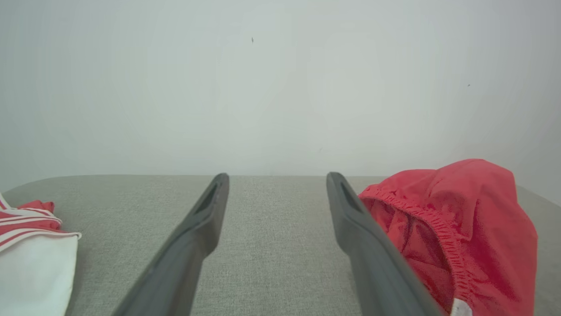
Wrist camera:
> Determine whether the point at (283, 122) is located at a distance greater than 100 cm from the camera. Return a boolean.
False
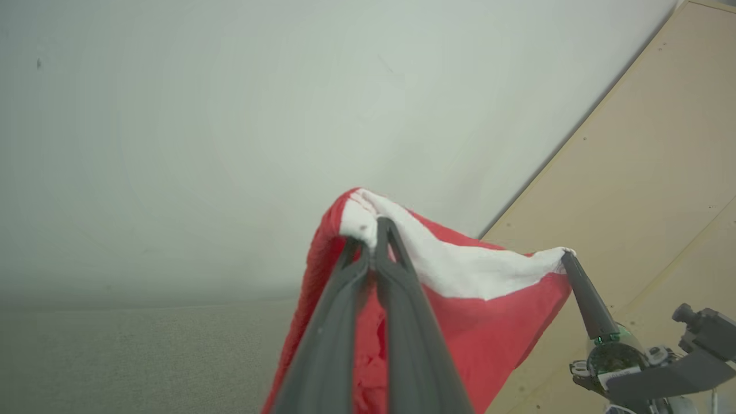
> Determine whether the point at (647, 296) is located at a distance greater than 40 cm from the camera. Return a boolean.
True
